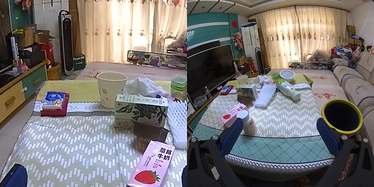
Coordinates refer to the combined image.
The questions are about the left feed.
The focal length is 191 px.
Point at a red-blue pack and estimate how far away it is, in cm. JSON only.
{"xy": [55, 104], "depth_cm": 48.6}
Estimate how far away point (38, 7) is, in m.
2.226
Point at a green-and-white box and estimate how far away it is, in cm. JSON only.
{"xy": [141, 112], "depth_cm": 41.2}
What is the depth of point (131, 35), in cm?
279.1
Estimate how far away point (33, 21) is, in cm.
234.4
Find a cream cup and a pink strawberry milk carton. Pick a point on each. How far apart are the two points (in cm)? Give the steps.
Cream cup: at (112, 88), depth ≈ 48.7 cm
Pink strawberry milk carton: at (146, 173), depth ≈ 28.1 cm
Gap in the image plane ≈ 16.4 cm
Depth gap = 48.7 − 28.1 = 20.6 cm
Distance = √(gap in the image plane² + depth gap²) = √(16.4² + 20.6²) = 26.3 cm
